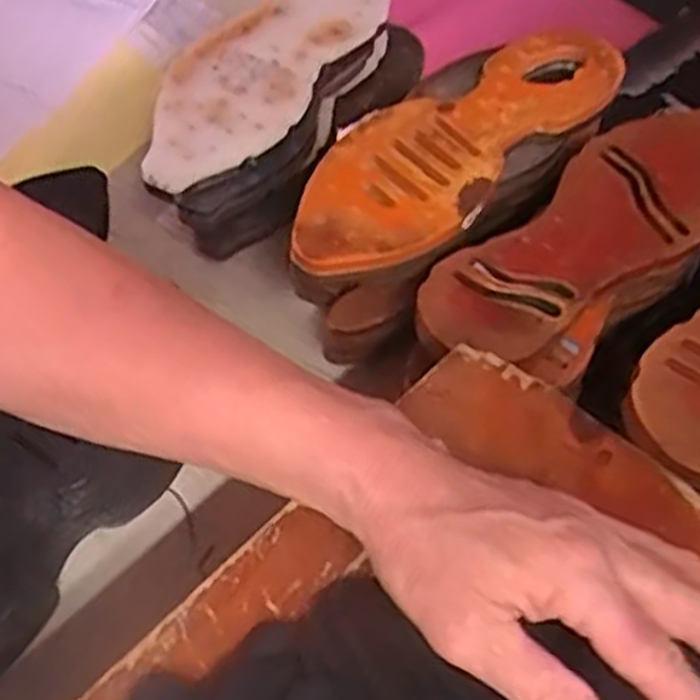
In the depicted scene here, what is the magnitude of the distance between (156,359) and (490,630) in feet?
0.525

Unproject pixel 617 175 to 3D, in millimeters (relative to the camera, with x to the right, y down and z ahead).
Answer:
(177, -115, 619)

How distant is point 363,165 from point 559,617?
0.373 m

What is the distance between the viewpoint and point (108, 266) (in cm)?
37.2

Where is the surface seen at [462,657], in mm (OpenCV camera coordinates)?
(39, 107, 317)

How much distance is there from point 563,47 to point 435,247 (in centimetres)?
21.3

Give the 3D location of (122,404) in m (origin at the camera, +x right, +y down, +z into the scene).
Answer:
(-0.090, 0.021, 0.361)

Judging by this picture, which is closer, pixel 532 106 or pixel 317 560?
pixel 317 560

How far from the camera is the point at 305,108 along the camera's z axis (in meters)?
0.681

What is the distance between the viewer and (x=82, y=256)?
37.1 centimetres

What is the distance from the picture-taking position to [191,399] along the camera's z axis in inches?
13.88

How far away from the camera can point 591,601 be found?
1.037 feet

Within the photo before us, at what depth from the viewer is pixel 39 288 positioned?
35.9 centimetres

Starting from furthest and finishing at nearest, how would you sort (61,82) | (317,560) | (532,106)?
1. (61,82)
2. (532,106)
3. (317,560)

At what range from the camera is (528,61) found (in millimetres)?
687

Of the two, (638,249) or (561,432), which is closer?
(561,432)

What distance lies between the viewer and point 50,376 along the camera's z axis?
0.363 meters

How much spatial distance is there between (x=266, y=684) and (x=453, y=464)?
0.357 ft

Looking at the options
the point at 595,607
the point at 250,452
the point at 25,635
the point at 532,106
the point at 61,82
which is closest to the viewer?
the point at 595,607

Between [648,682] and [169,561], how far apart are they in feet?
1.163

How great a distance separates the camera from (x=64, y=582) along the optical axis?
1.901 feet

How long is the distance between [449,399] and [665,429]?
0.131m

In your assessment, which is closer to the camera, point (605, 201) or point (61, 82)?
point (605, 201)
